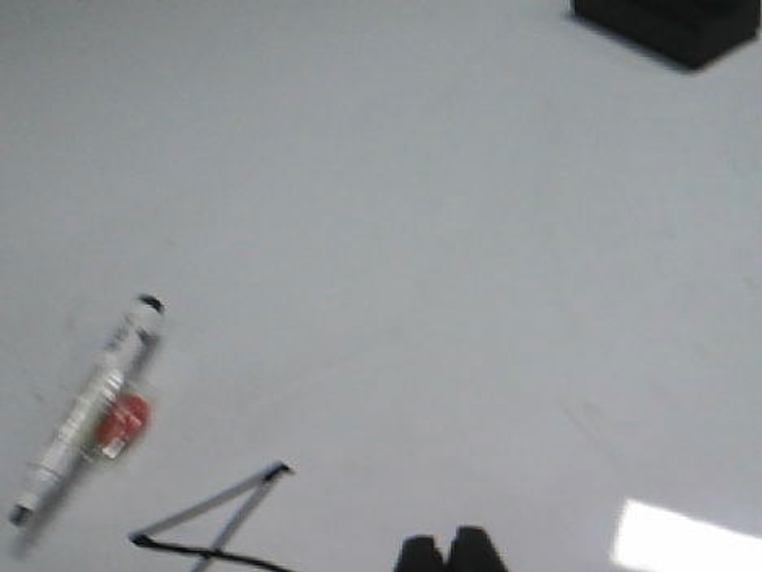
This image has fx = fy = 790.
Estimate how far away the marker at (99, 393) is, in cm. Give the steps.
Physical size ~ 12.2 cm
Edges: (17, 524), (158, 301)
Apparent size = sqrt((158 - 17)**2 + (524 - 301)**2) = 264 px
Distance from the camera = focal length * physical size / apparent size = 790 * 12.2 / 264 = 36.5 cm
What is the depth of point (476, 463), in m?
0.320
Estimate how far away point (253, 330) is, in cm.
39.4
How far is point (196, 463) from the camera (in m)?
0.350
